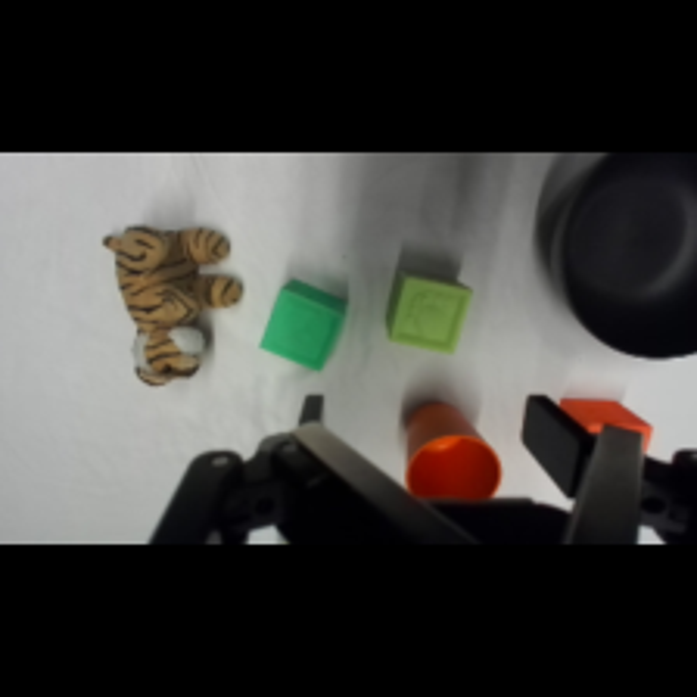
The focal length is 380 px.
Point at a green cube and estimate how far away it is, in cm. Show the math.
Pixel: (303, 325)
Edges: (271, 311), (338, 338)
Apparent size = √((338 − 271)² + (338 − 311)²) = 72 px
True size ≈ 5.7 cm
Distance from the camera = focal length × true size / apparent size = 380 × 5.7 / 72 = 30.1 cm
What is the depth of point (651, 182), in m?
0.308
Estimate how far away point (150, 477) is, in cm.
41.0
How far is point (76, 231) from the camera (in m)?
0.336
